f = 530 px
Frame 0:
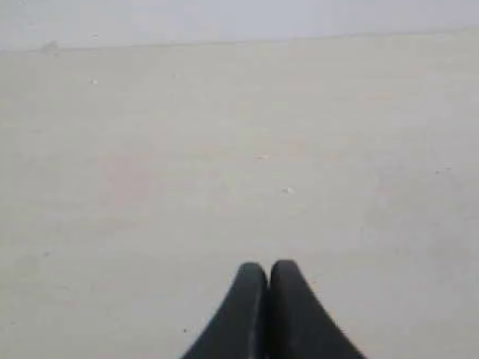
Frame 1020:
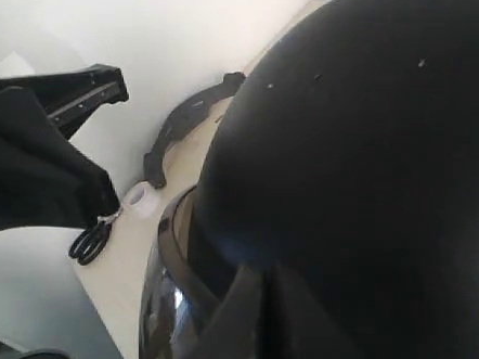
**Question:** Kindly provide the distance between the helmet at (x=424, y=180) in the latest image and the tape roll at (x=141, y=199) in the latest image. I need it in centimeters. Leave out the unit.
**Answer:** 91.7

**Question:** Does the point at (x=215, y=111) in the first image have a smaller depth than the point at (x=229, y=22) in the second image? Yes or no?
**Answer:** yes

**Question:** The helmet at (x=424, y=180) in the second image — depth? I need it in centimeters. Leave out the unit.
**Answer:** 15.5

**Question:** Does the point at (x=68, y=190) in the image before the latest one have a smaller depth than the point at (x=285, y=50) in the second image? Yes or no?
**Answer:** no

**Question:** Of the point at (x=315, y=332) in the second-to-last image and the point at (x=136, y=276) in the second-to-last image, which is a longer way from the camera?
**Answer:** point at (x=136, y=276) in the second-to-last image

